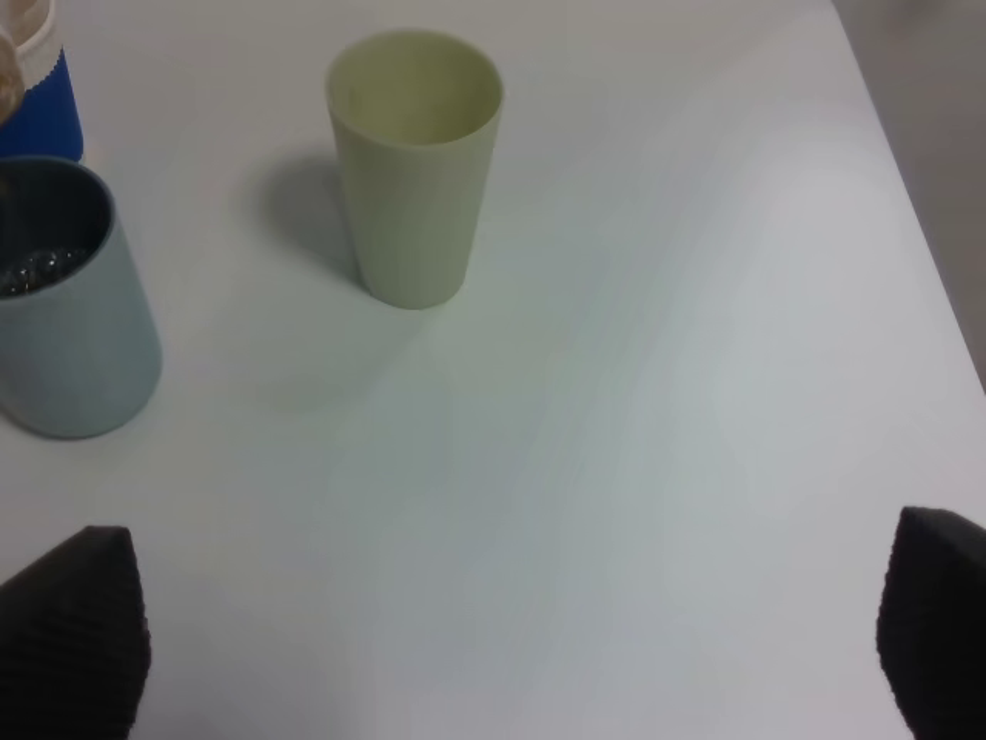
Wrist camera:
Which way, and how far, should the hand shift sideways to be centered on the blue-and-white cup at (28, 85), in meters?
left by 0.21 meters
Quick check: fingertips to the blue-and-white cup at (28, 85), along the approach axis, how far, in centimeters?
33 centimeters
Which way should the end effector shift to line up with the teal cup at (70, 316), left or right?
left
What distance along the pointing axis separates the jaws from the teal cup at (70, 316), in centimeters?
21 centimeters
